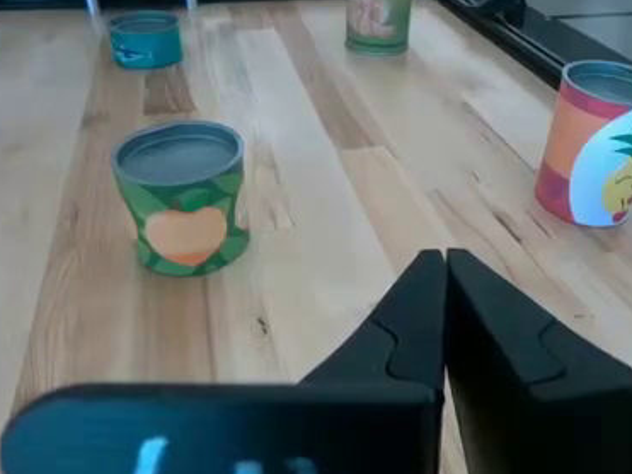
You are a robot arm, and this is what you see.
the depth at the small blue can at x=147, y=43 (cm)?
approx. 49.6 centimetres
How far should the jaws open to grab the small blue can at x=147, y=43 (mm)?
approx. 62 millimetres
